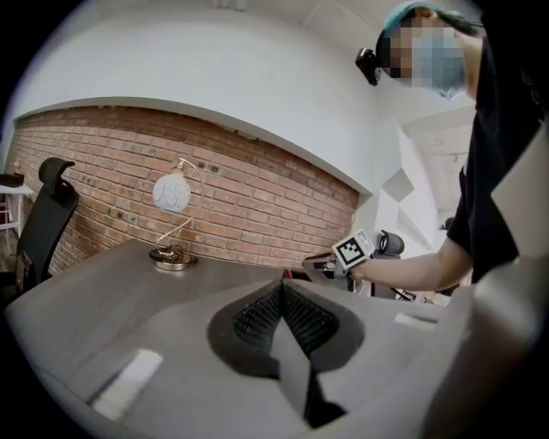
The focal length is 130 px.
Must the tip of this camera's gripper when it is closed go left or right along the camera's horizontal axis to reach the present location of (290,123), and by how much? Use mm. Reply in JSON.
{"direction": "right", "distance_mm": 66}

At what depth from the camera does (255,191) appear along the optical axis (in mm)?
672

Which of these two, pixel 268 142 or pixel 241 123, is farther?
pixel 268 142

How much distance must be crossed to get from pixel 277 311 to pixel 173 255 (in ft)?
1.706

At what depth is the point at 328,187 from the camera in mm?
847

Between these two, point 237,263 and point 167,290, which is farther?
point 237,263

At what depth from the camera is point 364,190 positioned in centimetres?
84.1

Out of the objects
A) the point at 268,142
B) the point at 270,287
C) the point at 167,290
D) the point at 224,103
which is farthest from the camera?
the point at 268,142

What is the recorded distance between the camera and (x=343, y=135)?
703 millimetres

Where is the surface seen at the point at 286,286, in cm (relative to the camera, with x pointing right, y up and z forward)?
(0.9, -5.8, 10.0)

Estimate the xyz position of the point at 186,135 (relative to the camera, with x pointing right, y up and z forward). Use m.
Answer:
(-0.455, 0.416, 0.518)

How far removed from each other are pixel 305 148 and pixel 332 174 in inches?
11.13

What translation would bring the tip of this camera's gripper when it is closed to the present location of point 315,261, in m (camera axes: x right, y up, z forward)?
(0.104, -0.071, 0.236)

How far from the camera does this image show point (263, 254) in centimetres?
71.4

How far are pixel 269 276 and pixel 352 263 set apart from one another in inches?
17.24

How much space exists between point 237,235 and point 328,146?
712 millimetres

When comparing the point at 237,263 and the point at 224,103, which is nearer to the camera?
the point at 224,103

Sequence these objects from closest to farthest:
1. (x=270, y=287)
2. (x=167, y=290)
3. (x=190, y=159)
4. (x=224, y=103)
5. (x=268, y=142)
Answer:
(x=270, y=287), (x=167, y=290), (x=224, y=103), (x=190, y=159), (x=268, y=142)

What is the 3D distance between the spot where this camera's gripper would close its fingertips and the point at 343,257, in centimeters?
23.1

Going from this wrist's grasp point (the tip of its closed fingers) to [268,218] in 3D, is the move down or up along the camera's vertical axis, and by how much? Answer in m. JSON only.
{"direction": "up", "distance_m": 0.048}

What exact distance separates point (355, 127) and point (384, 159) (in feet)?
1.089

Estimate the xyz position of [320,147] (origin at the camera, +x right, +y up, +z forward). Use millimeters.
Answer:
(246, 387, 641)

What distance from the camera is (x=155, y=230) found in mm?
502

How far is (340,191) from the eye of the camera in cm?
89.2

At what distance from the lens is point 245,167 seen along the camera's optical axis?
644 millimetres

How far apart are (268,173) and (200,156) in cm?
37.0

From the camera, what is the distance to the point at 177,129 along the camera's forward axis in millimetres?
495
